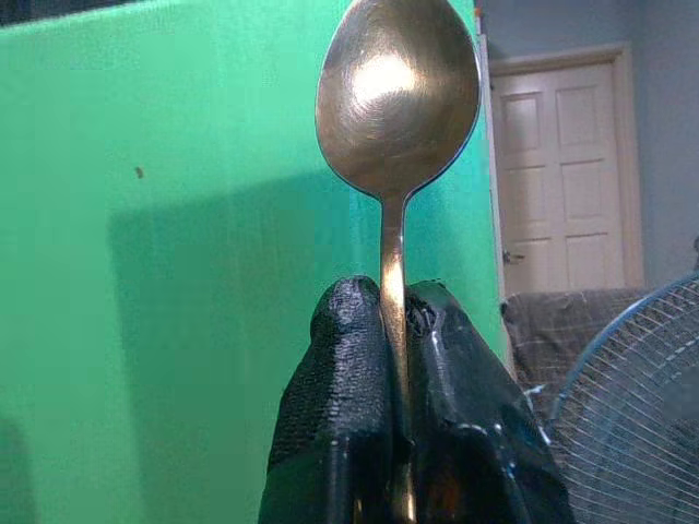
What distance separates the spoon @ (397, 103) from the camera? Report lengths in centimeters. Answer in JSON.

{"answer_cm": 11.7}

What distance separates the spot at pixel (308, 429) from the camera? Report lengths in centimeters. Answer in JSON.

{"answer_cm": 6.0}

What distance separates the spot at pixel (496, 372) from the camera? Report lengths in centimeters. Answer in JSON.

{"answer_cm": 6.6}

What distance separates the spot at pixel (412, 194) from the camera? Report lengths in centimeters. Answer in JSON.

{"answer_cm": 11.3}

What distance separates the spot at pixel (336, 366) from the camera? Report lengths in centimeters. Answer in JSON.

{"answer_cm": 6.7}

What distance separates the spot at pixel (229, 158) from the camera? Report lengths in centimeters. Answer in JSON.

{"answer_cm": 26.8}

